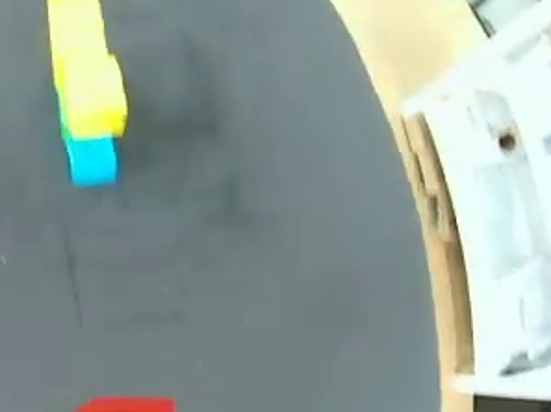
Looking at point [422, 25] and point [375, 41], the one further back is point [422, 25].
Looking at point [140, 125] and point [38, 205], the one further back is point [140, 125].
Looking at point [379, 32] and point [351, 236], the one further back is point [379, 32].
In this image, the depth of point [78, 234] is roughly twenty-four centimetres.
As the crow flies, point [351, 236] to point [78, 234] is twenty-three centimetres.
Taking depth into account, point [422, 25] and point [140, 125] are two hundred twenty-seven centimetres apart.
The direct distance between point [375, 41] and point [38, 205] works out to one hundred eighty-one centimetres.
